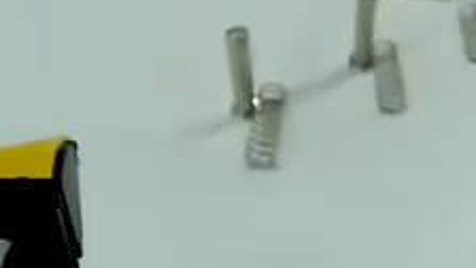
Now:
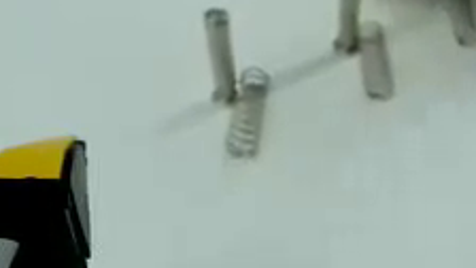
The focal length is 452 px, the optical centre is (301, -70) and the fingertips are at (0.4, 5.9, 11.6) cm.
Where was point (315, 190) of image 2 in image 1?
[330, 201]
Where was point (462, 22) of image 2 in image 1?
[474, 39]
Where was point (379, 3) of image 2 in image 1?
[393, 20]
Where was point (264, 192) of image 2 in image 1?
[280, 203]
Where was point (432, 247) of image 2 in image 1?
[442, 255]
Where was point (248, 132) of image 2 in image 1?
[265, 144]
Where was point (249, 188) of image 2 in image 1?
[266, 198]
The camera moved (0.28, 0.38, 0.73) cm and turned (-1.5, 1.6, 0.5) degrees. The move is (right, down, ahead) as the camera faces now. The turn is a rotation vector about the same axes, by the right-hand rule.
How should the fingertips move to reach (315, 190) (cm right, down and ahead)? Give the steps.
In image 1: (330, 201)
Lens distortion: too large to triangulate
Depth ~ 18.3 cm
Right of the camera ~ 0.7 cm
Down from the camera ~ 11.9 cm
Offset = (right, down, depth) - fingertips = (0.7, 11.9, 18.3) - (0.4, 5.9, 11.6) = (0.3, 6.0, 6.7) cm
If I closed now, would that point be between the fingertips? no
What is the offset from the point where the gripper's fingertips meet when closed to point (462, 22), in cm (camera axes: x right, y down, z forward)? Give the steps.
In image 1: (474, 39)
Lens distortion: too large to triangulate
Depth ~ 28.3 cm
Right of the camera ~ 10.7 cm
Down from the camera ~ 6.1 cm
Offset = (right, down, depth) - fingertips = (10.7, 6.1, 28.3) - (0.4, 5.9, 11.6) = (10.3, 0.2, 16.7) cm
If I closed now, would that point be between the fingertips? no
